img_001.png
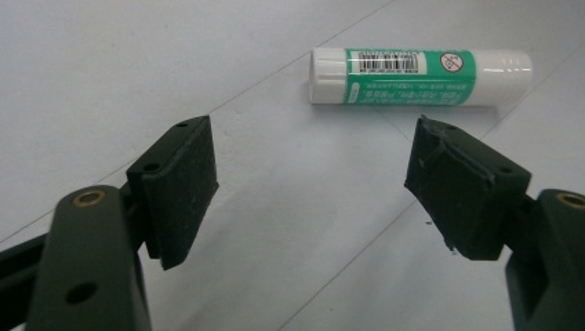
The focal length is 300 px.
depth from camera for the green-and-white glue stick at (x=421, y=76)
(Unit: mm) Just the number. 129
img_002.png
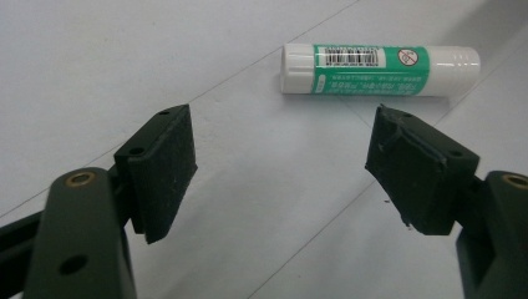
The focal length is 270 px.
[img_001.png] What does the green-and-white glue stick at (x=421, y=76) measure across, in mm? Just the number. 23
